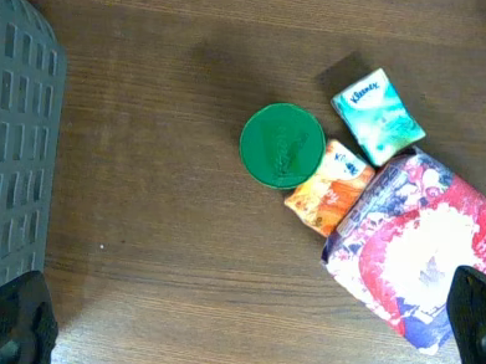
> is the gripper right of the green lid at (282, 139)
Nope
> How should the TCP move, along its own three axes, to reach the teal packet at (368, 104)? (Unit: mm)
right: 103; down: 51; forward: 271
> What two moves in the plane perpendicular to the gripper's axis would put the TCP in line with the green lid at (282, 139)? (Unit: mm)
right: 23; down: 58
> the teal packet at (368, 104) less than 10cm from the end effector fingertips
Nope
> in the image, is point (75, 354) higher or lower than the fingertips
Lower
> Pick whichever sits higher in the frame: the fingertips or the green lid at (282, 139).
The green lid at (282, 139)
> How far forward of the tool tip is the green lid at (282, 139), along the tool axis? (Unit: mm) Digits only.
210
